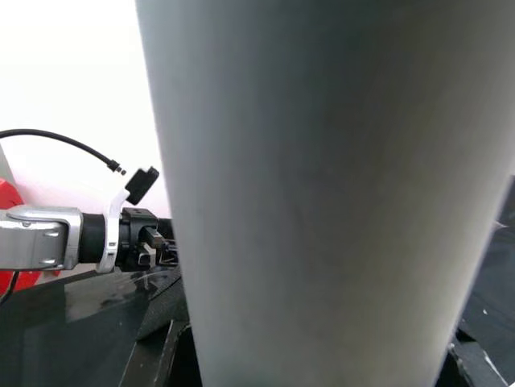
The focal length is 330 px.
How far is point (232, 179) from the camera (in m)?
0.048
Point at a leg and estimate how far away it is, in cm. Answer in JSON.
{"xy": [323, 194], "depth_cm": 4.5}
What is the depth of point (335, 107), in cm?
4.2
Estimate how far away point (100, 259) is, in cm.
28.3
